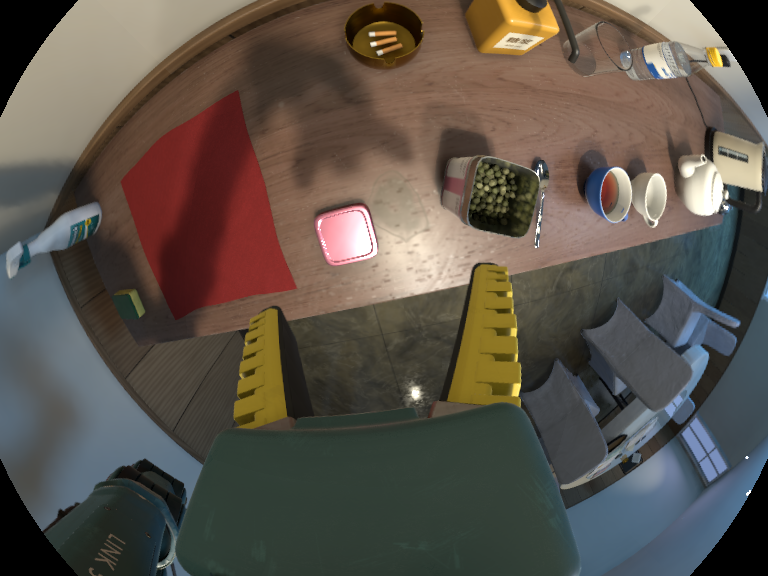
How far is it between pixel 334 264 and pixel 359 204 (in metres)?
0.090

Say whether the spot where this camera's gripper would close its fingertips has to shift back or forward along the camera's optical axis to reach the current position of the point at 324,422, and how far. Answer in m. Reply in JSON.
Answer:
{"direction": "back", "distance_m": 0.085}

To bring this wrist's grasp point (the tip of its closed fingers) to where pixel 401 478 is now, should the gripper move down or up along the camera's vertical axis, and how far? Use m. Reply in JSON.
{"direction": "down", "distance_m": 0.022}

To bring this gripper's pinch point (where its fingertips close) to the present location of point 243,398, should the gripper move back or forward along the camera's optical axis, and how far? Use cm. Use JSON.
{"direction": "back", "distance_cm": 6.3}

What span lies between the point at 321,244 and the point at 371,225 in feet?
0.238

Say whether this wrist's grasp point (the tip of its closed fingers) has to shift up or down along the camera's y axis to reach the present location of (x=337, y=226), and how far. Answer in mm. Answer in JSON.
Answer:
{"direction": "up", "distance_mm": 91}

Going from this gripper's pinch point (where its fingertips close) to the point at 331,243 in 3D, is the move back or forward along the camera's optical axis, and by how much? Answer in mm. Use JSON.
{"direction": "forward", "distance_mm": 193}

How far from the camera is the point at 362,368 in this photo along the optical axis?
161.1 centimetres

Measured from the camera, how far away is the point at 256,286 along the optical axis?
38.0 cm

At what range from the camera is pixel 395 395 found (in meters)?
1.746

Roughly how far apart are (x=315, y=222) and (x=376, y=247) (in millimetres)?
88

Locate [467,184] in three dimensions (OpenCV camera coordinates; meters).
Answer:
(0.081, -0.100, 0.222)

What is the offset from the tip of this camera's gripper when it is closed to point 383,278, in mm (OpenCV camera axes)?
(3, -25, 236)

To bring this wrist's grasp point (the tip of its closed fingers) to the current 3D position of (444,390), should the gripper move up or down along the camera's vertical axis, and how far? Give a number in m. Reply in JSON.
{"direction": "down", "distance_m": 0.018}

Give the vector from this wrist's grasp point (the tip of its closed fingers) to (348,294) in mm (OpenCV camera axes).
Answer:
(-51, -1, 248)

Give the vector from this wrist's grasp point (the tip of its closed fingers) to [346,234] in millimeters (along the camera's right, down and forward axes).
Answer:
(-46, -81, 187)

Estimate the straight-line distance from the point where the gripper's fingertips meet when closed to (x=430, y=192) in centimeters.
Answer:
23.5

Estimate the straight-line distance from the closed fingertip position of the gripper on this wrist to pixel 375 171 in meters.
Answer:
0.232

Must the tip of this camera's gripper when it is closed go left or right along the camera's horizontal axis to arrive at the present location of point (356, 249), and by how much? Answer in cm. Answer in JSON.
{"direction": "left", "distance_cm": 3.3}

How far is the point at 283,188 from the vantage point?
12.28 inches
